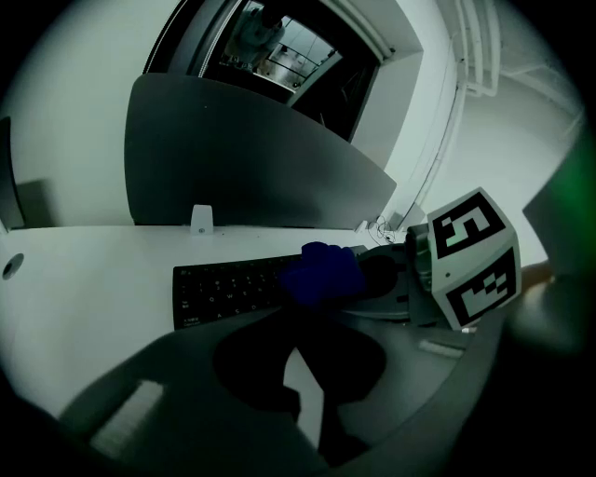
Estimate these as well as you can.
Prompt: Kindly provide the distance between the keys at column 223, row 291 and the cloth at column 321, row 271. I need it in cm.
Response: 11.1 centimeters

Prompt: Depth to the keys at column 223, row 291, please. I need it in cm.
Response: 14.4 centimeters

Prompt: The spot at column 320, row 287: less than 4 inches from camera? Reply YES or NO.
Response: NO

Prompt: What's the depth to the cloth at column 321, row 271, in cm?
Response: 13.1 centimeters

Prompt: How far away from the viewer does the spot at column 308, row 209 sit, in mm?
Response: 361 millimeters

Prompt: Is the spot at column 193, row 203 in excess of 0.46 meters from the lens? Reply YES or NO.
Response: NO

